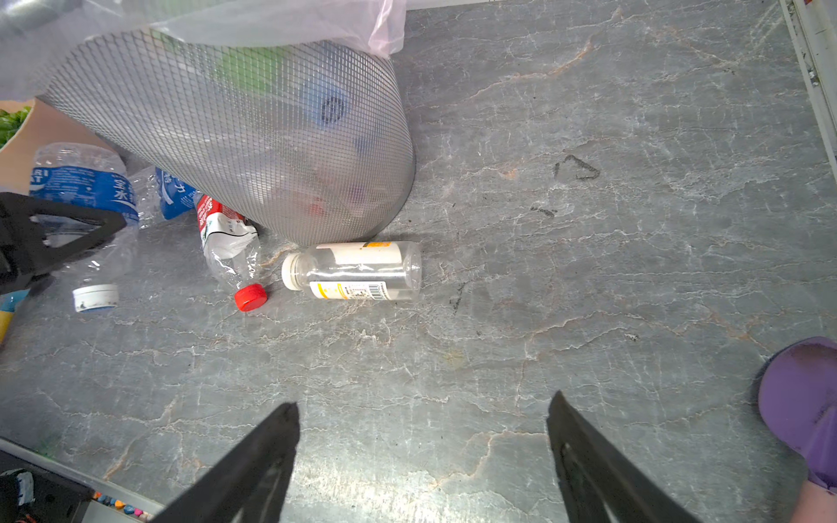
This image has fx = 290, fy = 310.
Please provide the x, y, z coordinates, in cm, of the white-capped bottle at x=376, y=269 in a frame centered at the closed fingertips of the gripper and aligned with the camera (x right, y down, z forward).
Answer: (-4.5, -3.4, 19.7)
